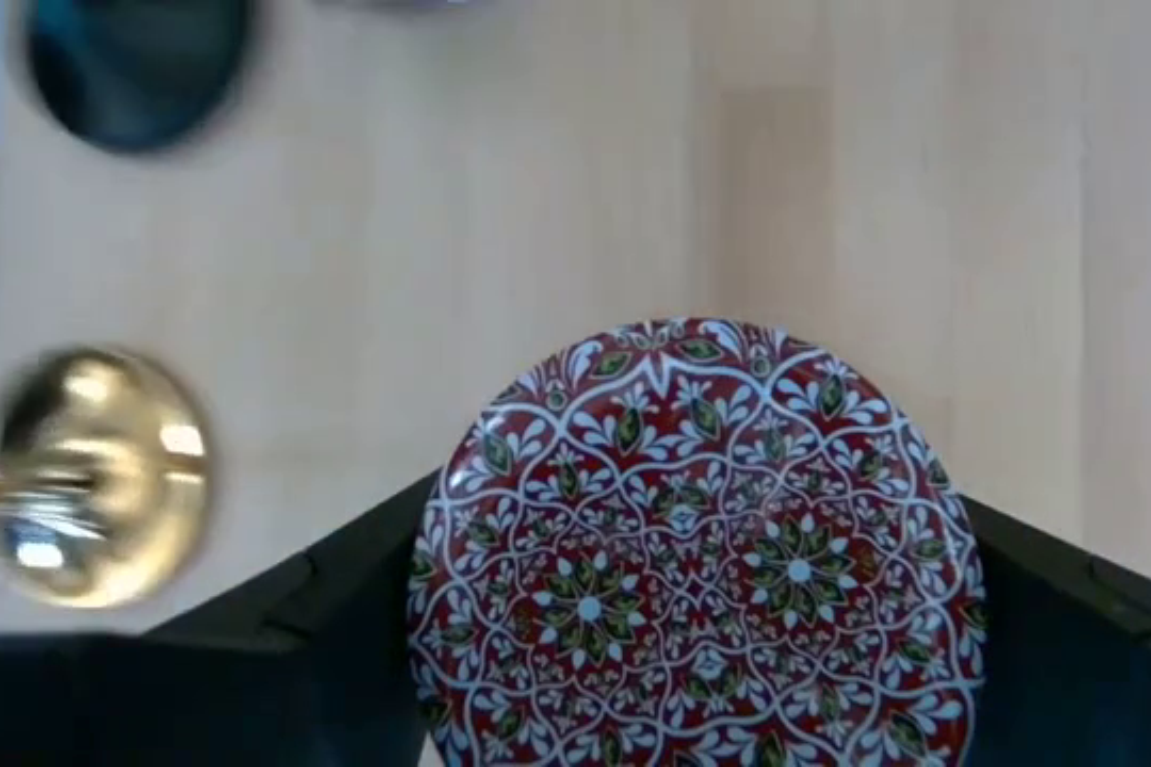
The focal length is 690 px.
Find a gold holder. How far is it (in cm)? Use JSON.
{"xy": [94, 461], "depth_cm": 16.7}
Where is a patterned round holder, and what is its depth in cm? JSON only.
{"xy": [706, 542], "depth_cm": 7.3}
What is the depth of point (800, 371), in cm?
7.8
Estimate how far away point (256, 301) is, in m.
0.169
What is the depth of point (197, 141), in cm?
17.3
